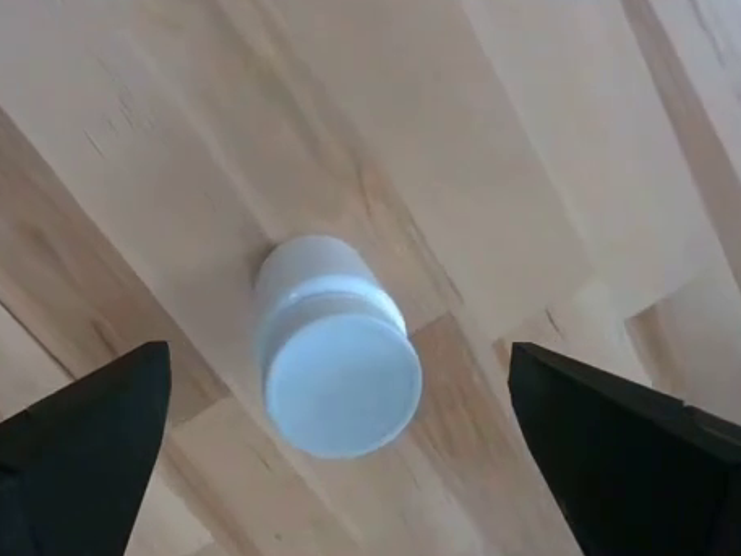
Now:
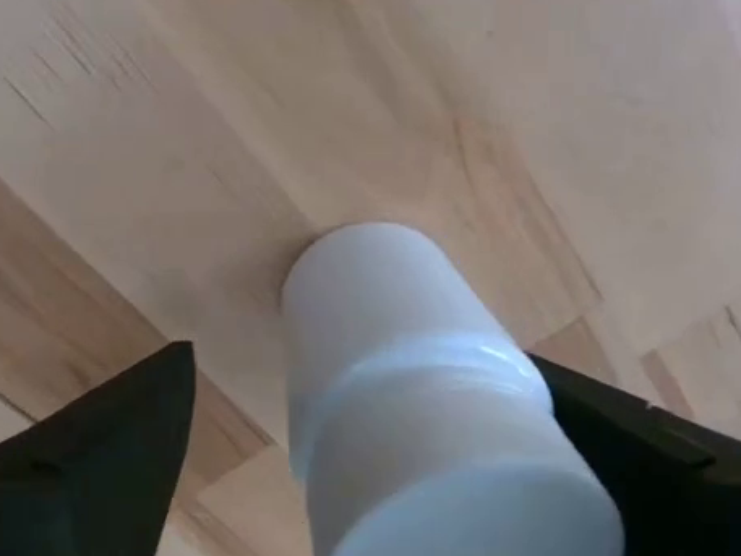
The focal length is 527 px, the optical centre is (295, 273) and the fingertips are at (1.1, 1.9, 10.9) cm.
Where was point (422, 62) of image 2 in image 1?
[337, 133]
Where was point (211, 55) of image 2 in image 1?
[210, 122]
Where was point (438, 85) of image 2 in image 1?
[347, 147]
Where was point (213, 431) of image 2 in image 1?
[188, 385]
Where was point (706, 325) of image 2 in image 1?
[533, 321]
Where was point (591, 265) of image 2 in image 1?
[452, 274]
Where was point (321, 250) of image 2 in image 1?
[276, 250]
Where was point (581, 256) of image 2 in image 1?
[445, 267]
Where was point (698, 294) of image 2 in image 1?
[525, 297]
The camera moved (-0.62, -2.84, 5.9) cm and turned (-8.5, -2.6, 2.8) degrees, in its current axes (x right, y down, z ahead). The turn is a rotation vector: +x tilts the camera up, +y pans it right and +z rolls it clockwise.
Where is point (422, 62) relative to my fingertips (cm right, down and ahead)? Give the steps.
Same point in image 1: (337, 133)
Lens distortion: small
Corrected for the turn = (337, 133) rotated by (8.5, 2.6, -2.8) degrees = (355, 42)
Parallax in x = 355 − 422 = -67 px
Pixels from centre = 355 − 295 = 60 px
Depth = (focal length × move right − pixels from centre × move ahead) ÷ parallax = (527 × (-0.62) − 60 × 5.9) ÷ (-67) = (-326.74 − 354) ÷ (-67) = -680.74 ÷ (-67) = 10.2 cm
Right of the camera = (x − centre x) × depth ÷ focal length = (422 − 295) × 10.2 ÷ 527 = 2.5 cm
Down from the camera = (y − centre y) × depth ÷ focal length = (62 − 273) × 10.2 ÷ 527 = -4.1 cm
Offset = (right, down, depth) − fingertips = (2.5, -4.1, 10.2) − (1.1, 1.9, 10.9) = (1.4, -6.0, -0.7) cm
Between the fingers? no
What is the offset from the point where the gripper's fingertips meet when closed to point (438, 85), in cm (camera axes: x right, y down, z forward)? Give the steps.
Same point in image 1: (347, 147)
Lens distortion: small
Corrected for the turn = (347, 147) rotated by (8.5, 2.6, -2.8) degrees = (366, 57)
Parallax in x = 366 − 438 = -72 px
Pixels from centre = 366 − 295 = 71 px
Depth = (focal length × move right − pixels from centre × move ahead) ÷ parallax = (527 × (-0.62) − 71 × 5.9) ÷ (-72) = (-326.74 − 418.9) ÷ (-72) = -745.64 ÷ (-72) = 10.4 cm
Right of the camera = (x − centre x) × depth ÷ focal length = (438 − 295) × 10.4 ÷ 527 = 2.8 cm
Down from the camera = (y − centre y) × depth ÷ focal length = (85 − 273) × 10.4 ÷ 527 = -3.7 cm
Offset = (right, down, depth) − fingertips = (2.8, -3.7, 10.4) − (1.1, 1.9, 10.9) = (1.7, -5.6, -0.5) cm
Between the fingers? no
